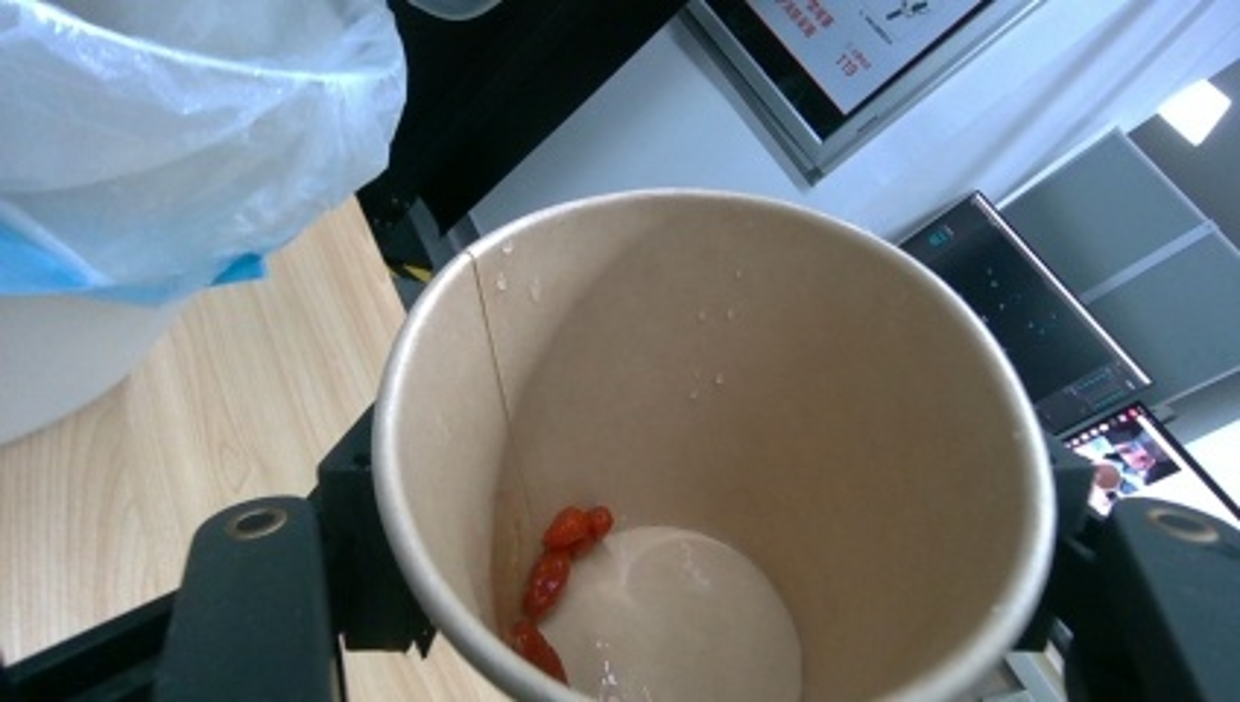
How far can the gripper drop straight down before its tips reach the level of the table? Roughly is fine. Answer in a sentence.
I'd estimate 30 cm.
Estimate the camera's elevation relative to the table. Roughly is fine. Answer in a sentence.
The camera is at 34 cm.
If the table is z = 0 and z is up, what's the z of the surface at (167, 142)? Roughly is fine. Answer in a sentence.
Its height is 22 cm.
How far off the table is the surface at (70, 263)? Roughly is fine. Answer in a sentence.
It's 17 cm up.
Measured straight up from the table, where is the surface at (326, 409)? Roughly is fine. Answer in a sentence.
It's 0 cm up.
